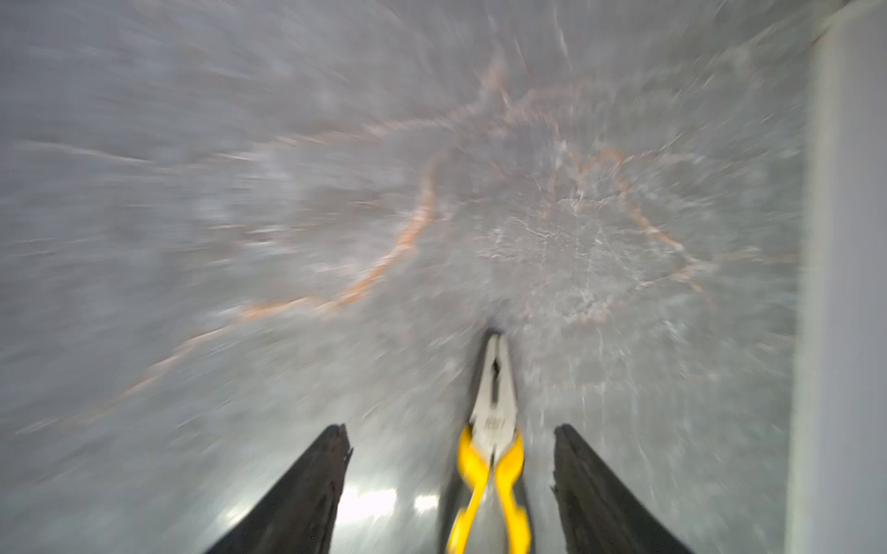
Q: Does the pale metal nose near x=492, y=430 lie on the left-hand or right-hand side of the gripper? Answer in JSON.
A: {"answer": "right"}
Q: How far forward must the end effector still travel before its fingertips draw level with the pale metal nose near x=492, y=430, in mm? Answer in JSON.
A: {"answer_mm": 43}
